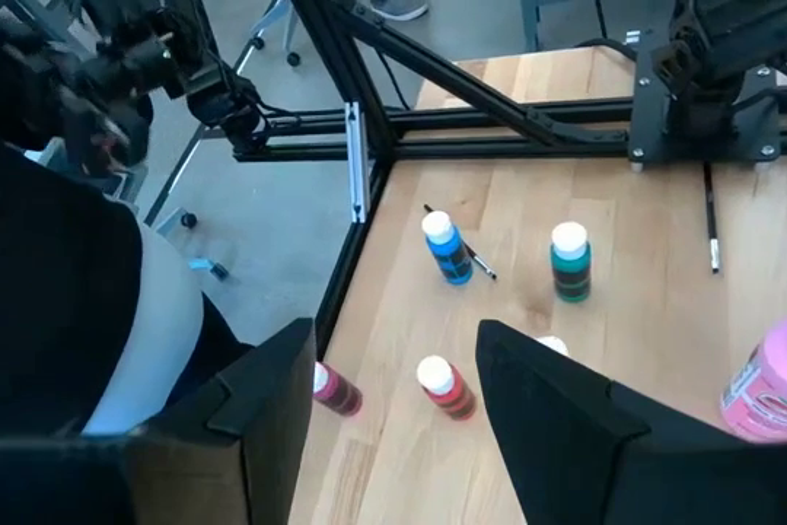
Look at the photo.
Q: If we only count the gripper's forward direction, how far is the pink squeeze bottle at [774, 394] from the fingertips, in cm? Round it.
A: 14
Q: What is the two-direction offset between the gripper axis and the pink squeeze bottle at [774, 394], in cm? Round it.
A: right by 24, then down by 12
